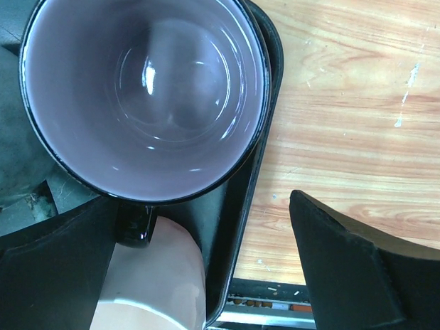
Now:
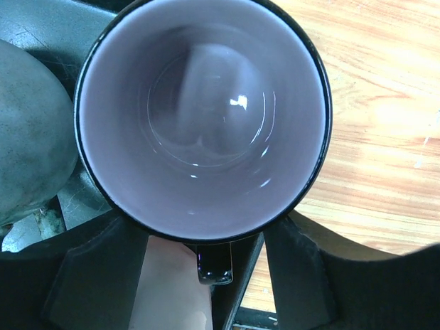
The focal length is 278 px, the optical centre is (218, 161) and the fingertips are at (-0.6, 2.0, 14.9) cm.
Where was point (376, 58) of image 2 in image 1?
[345, 19]
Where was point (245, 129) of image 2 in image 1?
[212, 102]
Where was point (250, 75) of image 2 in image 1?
[212, 47]
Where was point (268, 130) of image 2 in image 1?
[236, 101]
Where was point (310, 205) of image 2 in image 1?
[295, 173]
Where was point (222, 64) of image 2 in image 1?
[184, 38]
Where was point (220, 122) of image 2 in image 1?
[188, 96]
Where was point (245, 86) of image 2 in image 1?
[208, 58]
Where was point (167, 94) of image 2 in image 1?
[134, 74]
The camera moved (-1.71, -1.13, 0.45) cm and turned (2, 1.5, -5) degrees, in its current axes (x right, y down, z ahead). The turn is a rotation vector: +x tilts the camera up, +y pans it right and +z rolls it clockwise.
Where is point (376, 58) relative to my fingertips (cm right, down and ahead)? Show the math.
Match in image 1: (345, 19)
Lens distortion: small
With the camera's turn undone = (345, 19) rotated by (-2, -1.5, 5) degrees = (345, 43)
Shift in x = 345 - 376 = -31 px
Pixels from centre = 345 - 218 = 127 px
Depth = (focal length * move right - pixels from centre * move ahead) / shift = (278 * (-1.71) - 127 * 0.45) / (-31) = (-475.38 - 57.15) / (-31) = -532.53 / (-31) = 17.2 cm
Right of the camera: about 9.9 cm
Down from the camera: about -6.5 cm
From the fingertips = (right, down, depth) - fingertips = (9.9, -6.5, 17.2) - (-0.6, 2.0, 14.9) = (10.5, -8.5, 2.3) cm
If I closed now, would that point be between the fingertips? no
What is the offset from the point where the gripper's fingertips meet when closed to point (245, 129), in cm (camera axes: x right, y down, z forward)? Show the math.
Match in image 1: (212, 102)
Lens distortion: small
With the camera's turn undone = (212, 102) rotated by (-2, -1.5, 5) degrees = (210, 111)
Shift in x = 210 - 245 = -35 px
Pixels from centre = 210 - 218 = -8 px
Depth = (focal length * move right - pixels from centre * move ahead) / shift = (278 * (-1.71) - (-8) * 0.45) / (-35) = (-475.38 - (-3.6)) / (-35) = -471.78 / (-35) = 13.5 cm
Right of the camera = (x - centre x) * depth / focal length = (245 - 218) * 13.5 / 278 = 1.3 cm
Down from the camera = (y - centre y) * depth / focal length = (129 - 161) * 13.5 / 278 = -1.6 cm
From the fingertips = (right, down, depth) - fingertips = (1.3, -1.6, 13.5) - (-0.6, 2.0, 14.9) = (1.9, -3.6, -1.4) cm
If I closed now, would that point be between the fingertips? no
